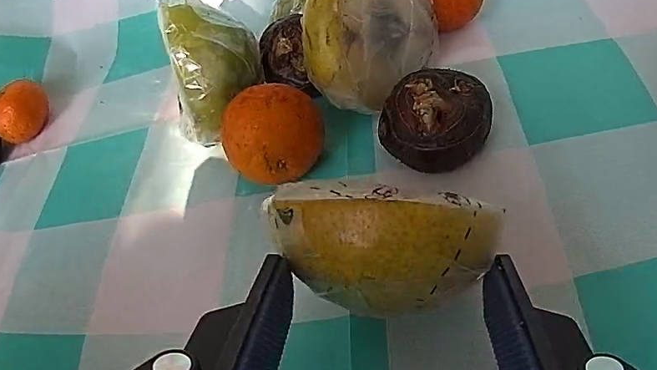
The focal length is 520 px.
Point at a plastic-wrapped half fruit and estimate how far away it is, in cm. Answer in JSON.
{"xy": [381, 250], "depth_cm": 10.5}
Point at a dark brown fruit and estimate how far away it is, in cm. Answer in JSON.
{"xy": [436, 114], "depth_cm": 17.4}
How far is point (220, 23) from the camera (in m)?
0.194
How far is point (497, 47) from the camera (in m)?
0.228
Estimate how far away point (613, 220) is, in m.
0.153
